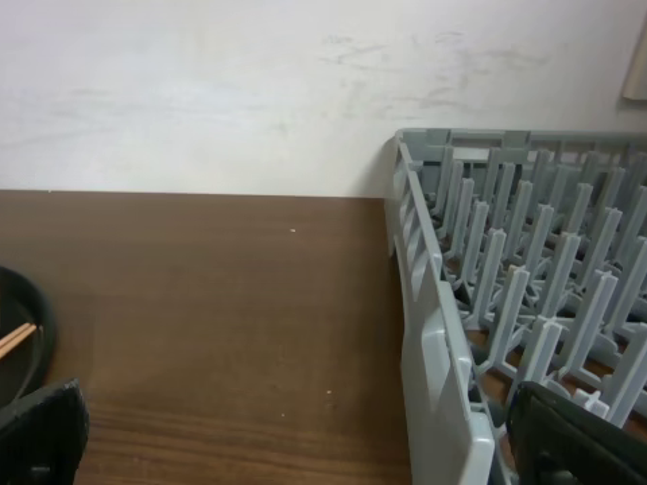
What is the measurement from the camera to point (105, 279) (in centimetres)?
44.1

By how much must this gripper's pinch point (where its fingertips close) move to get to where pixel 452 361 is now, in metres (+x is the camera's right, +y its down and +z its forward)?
(0.067, 0.022, 0.116)

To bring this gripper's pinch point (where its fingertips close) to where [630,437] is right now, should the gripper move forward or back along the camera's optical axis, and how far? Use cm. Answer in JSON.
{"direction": "back", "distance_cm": 2.2}

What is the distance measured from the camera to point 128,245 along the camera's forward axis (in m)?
0.501

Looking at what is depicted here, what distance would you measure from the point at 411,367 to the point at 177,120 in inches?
18.08

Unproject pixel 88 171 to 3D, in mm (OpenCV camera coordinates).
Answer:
(-351, -106, 626)

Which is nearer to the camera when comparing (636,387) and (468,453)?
(468,453)

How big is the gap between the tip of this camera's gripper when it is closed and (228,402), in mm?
238

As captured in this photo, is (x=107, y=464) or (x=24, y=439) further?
(x=107, y=464)

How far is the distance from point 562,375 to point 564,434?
0.923 ft

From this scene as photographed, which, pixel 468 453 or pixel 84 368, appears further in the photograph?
pixel 84 368

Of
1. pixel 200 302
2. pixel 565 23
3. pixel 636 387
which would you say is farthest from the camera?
pixel 565 23

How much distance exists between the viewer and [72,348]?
350mm

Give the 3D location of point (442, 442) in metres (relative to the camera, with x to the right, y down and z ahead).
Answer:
(0.056, 0.095, 0.212)

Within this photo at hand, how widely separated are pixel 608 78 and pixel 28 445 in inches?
25.78

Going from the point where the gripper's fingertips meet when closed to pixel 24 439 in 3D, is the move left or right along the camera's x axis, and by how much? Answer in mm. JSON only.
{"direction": "left", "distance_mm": 43}

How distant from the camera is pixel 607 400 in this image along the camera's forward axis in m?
0.270

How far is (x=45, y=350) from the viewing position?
33.6 centimetres

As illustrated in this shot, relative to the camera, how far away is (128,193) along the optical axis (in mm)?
637

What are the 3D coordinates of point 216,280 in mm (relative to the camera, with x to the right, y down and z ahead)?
(-111, 39, 444)

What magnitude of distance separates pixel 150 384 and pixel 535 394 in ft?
0.982

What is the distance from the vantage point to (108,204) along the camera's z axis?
0.602 meters

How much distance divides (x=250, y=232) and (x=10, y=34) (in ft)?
1.340

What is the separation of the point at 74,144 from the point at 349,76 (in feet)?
1.320

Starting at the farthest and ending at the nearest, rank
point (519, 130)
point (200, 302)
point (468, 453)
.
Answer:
point (519, 130), point (200, 302), point (468, 453)

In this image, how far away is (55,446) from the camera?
0.080m

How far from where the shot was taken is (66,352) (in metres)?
0.347
